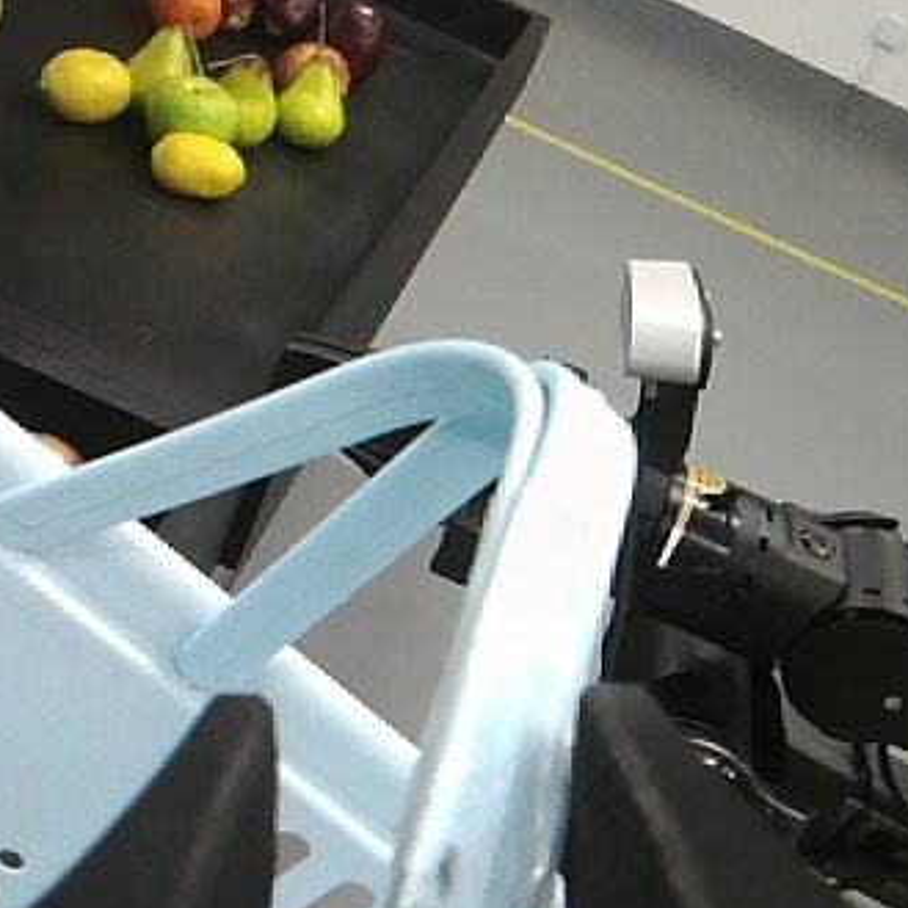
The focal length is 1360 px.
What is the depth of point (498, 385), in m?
0.181
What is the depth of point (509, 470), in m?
0.148
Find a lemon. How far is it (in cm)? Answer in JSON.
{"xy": [84, 84], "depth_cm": 118.9}
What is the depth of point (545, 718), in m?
0.119
